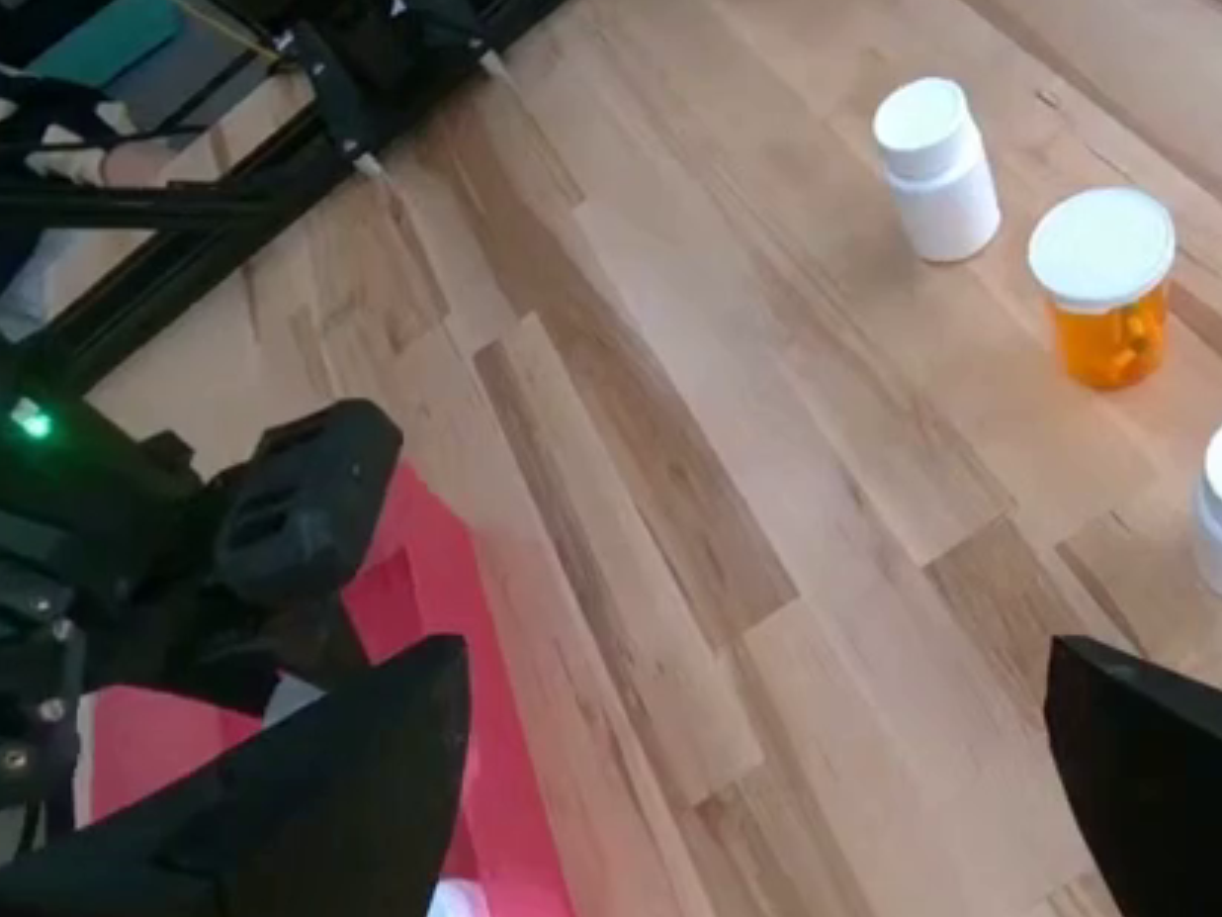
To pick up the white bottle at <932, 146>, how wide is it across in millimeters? Roughly 36 mm.
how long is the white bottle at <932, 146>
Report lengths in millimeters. It's about 77 mm long.
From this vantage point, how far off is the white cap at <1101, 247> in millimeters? It's roughly 316 mm from the lens.
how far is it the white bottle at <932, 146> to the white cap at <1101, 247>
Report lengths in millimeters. Roughly 81 mm in a straight line.
